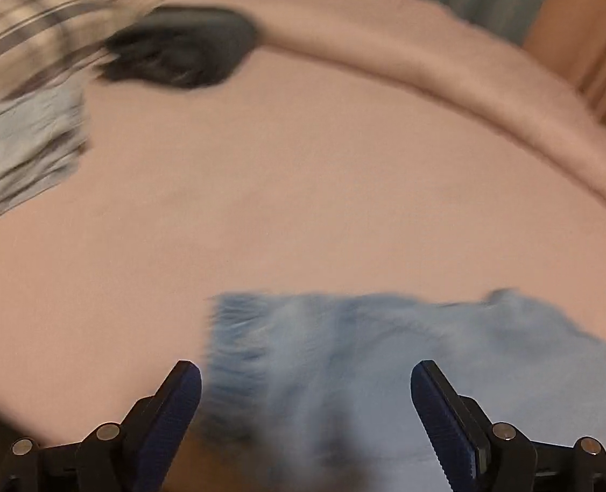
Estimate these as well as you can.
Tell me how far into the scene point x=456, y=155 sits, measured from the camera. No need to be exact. 43 centimetres
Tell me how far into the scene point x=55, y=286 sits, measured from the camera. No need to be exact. 22 centimetres
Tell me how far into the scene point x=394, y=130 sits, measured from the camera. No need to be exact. 43 centimetres
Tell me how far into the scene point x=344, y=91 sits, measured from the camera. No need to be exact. 47 centimetres
